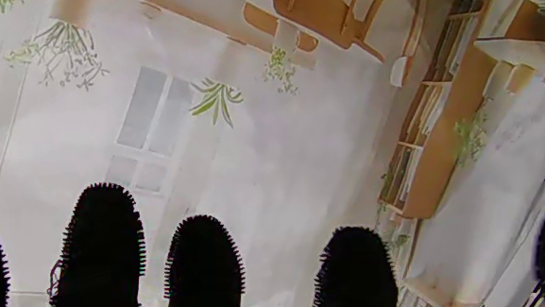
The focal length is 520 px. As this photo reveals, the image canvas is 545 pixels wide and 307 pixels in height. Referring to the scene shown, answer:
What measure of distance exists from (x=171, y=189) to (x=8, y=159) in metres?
0.21

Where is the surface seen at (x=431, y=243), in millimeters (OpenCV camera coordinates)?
(345, 202, 1209)

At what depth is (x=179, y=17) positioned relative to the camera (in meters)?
0.59

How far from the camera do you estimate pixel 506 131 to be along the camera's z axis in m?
1.26

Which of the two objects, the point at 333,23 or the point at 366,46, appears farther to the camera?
the point at 366,46

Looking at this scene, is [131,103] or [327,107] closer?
[131,103]

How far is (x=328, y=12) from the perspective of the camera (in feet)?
2.46

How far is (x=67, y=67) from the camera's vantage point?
20.46 inches

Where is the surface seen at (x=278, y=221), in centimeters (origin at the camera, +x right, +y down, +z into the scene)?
(0.6, 10.6, 80.7)

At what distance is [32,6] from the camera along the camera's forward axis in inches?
18.96

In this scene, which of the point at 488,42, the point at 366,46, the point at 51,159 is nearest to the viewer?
the point at 51,159

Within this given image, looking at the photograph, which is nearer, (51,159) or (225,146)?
(51,159)

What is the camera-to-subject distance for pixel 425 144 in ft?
3.44

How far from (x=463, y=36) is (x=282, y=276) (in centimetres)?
54.9

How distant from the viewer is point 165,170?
63.4cm

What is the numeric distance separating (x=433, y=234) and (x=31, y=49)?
969 millimetres

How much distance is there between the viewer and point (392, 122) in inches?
37.13

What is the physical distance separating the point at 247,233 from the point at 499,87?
71.2 cm

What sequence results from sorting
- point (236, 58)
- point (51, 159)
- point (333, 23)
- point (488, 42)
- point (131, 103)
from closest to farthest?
point (51, 159), point (131, 103), point (236, 58), point (333, 23), point (488, 42)

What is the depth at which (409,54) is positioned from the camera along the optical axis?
0.92 meters

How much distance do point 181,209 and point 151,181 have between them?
64mm

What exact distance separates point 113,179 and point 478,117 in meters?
0.86

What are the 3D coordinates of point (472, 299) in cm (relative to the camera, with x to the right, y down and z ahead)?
(52.0, 39.0, 144.1)
